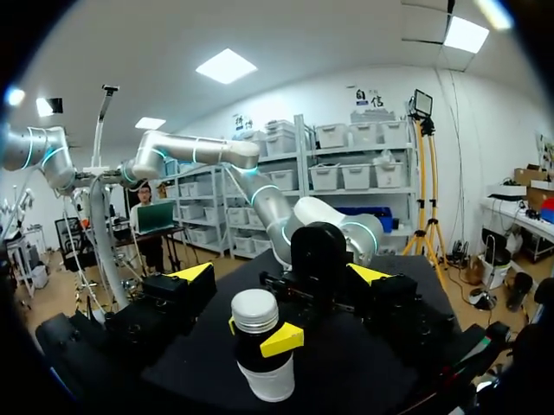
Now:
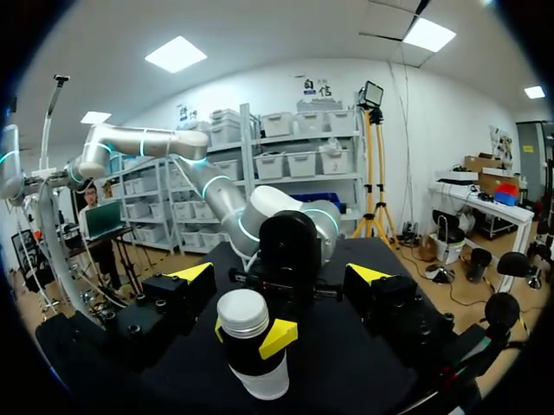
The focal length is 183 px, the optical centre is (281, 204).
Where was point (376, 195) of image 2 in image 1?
[428, 211]
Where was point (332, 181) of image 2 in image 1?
[386, 195]
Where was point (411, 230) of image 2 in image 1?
[461, 250]
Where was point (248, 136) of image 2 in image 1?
[304, 147]
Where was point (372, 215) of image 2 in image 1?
[423, 232]
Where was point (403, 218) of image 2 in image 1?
[454, 236]
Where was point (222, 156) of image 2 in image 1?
[277, 165]
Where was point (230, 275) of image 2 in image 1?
[261, 278]
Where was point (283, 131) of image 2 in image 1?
[337, 143]
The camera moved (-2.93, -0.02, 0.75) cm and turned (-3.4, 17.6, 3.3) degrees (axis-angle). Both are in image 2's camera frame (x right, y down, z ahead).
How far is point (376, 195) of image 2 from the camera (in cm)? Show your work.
Match in image 1: (428, 211)
Lens distortion: too large to triangulate
Depth ~ 201.5 cm
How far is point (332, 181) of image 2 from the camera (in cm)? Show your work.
Match in image 1: (386, 195)
Lens distortion: too large to triangulate
Depth ~ 214.2 cm
